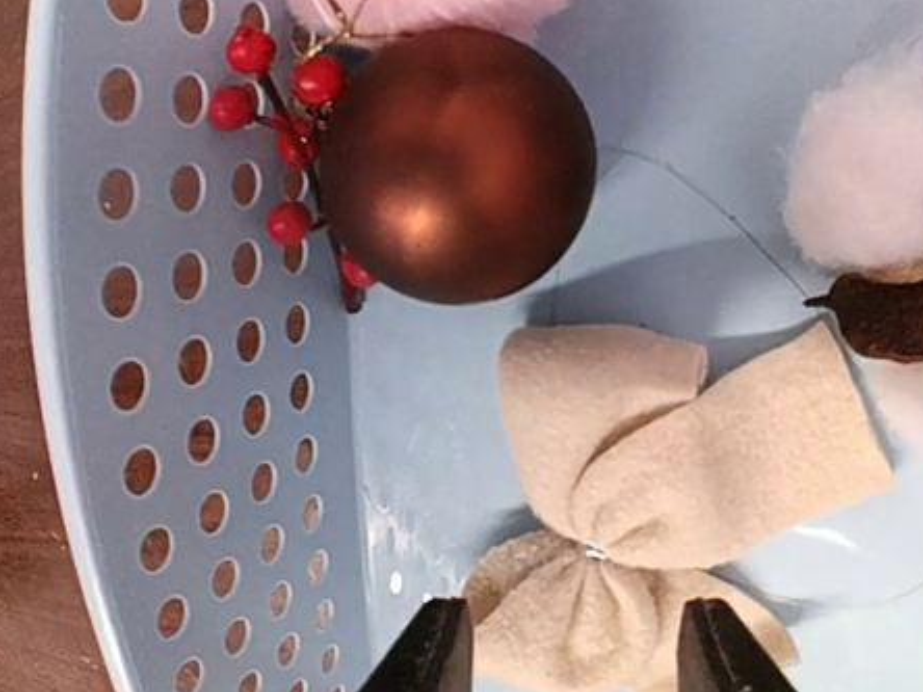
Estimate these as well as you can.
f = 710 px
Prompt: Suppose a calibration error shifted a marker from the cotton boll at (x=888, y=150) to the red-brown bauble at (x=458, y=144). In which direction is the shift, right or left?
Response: left

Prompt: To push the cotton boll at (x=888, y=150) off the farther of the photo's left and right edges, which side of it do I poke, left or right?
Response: right

